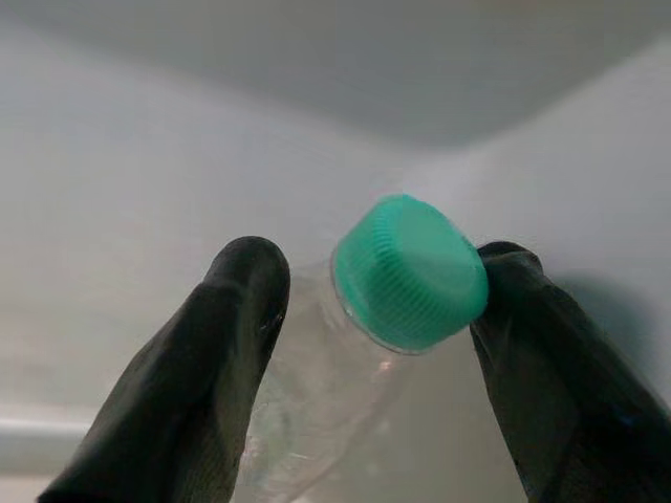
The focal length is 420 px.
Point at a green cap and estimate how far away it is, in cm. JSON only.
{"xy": [409, 275], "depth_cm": 8.0}
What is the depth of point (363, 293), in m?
0.09
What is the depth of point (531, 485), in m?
0.08
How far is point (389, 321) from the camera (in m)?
0.08
